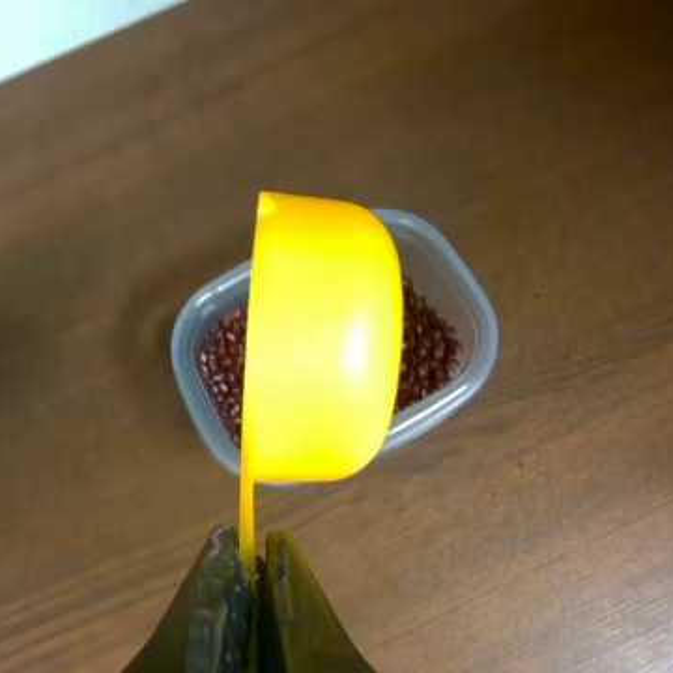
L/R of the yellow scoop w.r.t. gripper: Right.
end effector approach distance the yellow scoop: 20 millimetres.
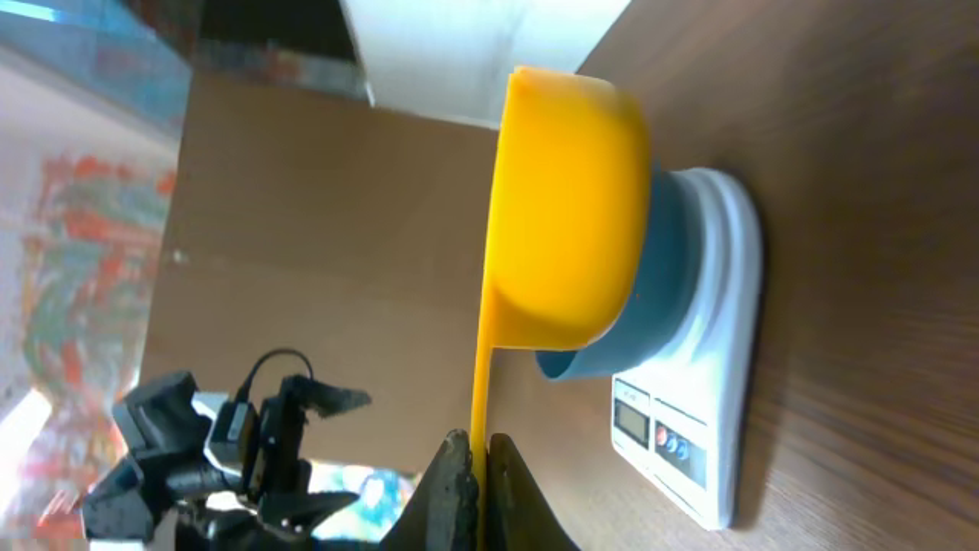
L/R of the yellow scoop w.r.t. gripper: Right.
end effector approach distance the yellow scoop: 23 millimetres.
